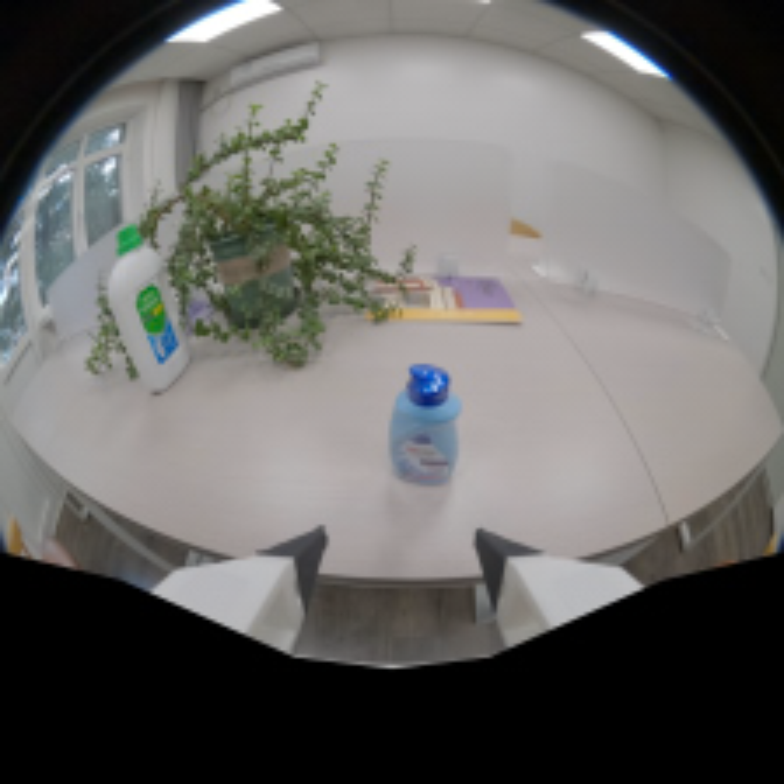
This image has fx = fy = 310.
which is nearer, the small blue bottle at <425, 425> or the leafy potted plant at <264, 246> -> small blue bottle
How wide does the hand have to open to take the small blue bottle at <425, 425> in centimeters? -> 4.5
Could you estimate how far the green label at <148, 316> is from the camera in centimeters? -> 31.0
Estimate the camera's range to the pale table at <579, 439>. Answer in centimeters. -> 28.0
